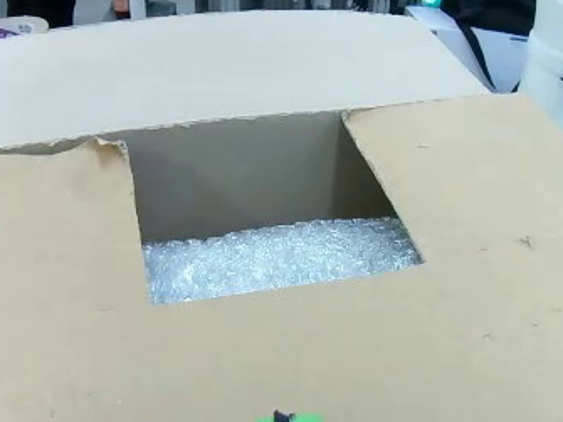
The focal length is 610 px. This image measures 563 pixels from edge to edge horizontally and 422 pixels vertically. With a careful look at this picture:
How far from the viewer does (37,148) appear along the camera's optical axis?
0.966 ft

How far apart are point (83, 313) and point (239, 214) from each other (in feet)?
0.540

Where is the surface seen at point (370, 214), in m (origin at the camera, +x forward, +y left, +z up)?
(0.374, -0.055, -0.002)

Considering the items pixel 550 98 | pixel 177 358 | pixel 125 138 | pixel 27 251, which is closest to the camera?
pixel 177 358

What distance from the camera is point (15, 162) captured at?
0.918 feet

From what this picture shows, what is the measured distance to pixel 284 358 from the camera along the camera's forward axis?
18.9 cm

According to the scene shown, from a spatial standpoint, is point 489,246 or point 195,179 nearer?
point 489,246

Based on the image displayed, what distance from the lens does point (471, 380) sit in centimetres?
18.4

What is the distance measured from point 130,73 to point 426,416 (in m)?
0.261

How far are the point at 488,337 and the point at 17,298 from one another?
0.169 m

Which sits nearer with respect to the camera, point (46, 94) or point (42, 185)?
point (42, 185)

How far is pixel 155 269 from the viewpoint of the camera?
26.6 cm

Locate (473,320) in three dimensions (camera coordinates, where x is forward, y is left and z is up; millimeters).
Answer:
(206, -68, -37)

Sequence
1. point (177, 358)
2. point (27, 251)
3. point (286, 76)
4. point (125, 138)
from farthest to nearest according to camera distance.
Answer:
point (286, 76) > point (125, 138) > point (27, 251) > point (177, 358)

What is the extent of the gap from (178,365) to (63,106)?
192mm

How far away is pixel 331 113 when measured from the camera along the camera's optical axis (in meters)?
0.332

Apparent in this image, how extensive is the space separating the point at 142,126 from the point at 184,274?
8.9 cm

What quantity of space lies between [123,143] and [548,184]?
8.30 inches

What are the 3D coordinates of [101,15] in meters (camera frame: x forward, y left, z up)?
(3.293, 1.015, 1.144)

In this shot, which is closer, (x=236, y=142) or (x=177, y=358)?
(x=177, y=358)

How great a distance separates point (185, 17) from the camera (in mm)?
404

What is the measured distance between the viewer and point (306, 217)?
37.2 cm

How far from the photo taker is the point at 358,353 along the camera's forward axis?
0.631 ft
